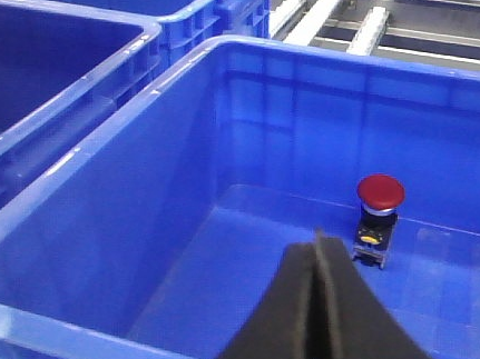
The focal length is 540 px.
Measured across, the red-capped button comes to 4 cm.
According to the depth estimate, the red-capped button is 42 cm from the camera.
